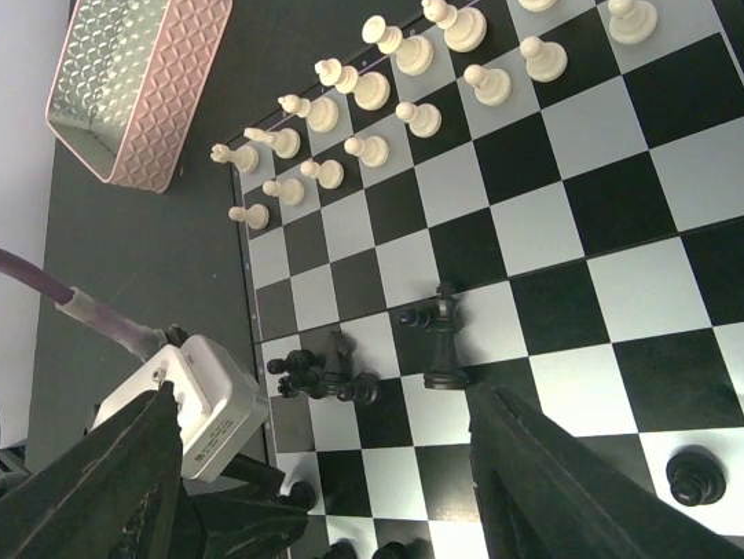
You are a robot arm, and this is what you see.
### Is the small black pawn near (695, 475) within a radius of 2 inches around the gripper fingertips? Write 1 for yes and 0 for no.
0

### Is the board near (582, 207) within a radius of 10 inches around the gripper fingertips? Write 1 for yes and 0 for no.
1

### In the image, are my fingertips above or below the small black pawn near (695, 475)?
above

